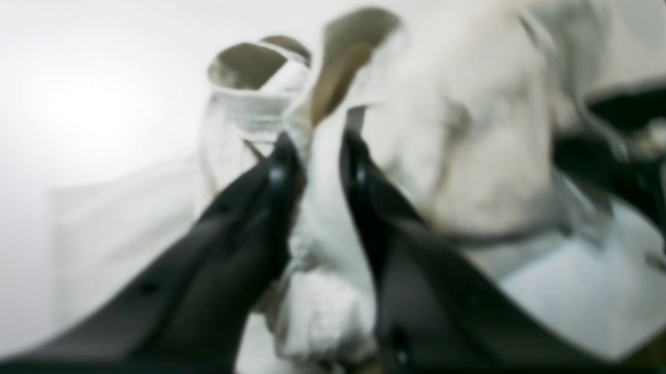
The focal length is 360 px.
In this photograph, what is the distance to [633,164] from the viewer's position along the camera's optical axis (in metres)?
0.235

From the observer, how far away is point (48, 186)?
7.62 inches

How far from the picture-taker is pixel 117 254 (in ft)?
0.653

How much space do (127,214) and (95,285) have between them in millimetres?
42

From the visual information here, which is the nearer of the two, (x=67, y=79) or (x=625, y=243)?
(x=67, y=79)

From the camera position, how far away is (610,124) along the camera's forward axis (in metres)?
0.283

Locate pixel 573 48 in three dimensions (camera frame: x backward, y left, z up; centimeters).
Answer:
(-30.6, -19.9, 11.5)

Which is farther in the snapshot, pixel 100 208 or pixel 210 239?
pixel 100 208

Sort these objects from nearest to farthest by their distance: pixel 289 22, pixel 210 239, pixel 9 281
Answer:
pixel 210 239 → pixel 9 281 → pixel 289 22

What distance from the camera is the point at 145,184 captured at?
20.9 cm

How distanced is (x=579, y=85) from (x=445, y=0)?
131 millimetres

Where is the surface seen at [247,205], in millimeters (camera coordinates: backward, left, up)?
(-87, 21, -5)

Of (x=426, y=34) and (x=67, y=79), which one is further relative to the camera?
(x=426, y=34)

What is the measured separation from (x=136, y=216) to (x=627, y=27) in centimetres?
46.2

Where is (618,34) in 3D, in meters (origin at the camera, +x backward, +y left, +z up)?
(-0.353, -0.273, 0.147)

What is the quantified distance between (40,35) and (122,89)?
0.055 m

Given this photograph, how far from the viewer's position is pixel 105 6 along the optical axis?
0.702 ft

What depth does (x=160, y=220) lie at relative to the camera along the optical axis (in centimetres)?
20.8

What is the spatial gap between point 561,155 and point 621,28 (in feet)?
0.614

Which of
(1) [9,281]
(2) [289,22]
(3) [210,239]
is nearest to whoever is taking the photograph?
(3) [210,239]

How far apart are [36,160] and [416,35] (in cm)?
27.1

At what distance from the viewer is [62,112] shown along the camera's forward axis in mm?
200

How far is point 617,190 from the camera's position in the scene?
0.248 metres
